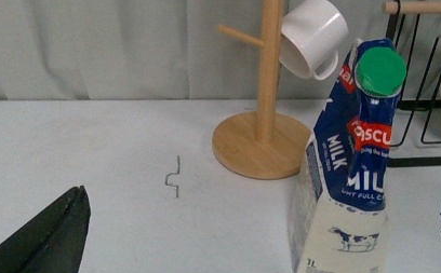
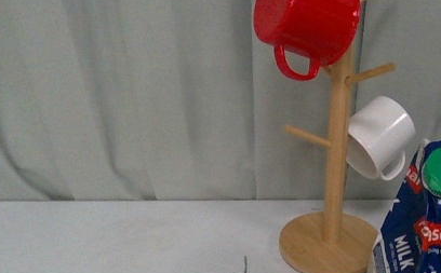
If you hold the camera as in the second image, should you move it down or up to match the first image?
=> Down
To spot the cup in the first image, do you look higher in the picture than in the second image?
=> Yes
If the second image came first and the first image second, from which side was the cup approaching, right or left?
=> Right
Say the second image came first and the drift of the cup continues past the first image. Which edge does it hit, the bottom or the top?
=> The top
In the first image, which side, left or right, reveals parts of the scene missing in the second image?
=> Right
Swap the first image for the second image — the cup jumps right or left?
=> Right
